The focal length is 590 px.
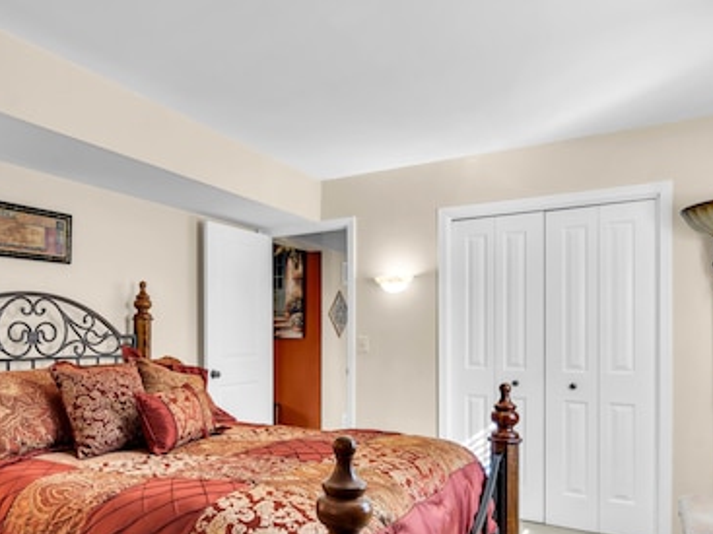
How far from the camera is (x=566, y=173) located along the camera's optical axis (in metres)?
4.03

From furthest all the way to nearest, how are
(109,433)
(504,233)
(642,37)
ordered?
(504,233), (642,37), (109,433)

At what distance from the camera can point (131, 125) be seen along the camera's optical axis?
2.98 meters

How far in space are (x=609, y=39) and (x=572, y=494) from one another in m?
2.66

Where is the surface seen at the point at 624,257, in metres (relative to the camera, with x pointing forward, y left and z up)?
(3.85, -1.59, 0.04)

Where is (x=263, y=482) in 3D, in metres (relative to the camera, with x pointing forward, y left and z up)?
(1.75, 0.29, -0.67)

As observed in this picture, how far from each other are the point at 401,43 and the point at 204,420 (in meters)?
1.90

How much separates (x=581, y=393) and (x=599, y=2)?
2343 mm

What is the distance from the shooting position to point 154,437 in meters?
2.31

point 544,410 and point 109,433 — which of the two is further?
point 544,410

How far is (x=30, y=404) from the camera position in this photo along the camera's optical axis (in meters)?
2.20

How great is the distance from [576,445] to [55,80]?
3635 mm

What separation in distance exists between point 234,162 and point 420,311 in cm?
171

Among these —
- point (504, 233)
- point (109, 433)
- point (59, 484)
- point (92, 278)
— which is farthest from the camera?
point (504, 233)

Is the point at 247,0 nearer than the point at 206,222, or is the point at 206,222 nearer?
the point at 247,0

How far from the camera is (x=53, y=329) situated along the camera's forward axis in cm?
311

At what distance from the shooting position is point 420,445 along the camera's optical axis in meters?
2.35

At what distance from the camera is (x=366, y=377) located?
451 centimetres

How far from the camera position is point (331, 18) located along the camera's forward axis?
2466 mm

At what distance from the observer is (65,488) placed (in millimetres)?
1676

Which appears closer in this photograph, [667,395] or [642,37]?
[642,37]

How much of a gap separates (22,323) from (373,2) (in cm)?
234

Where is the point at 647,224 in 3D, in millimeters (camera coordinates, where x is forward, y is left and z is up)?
(3815, -1701, 233)
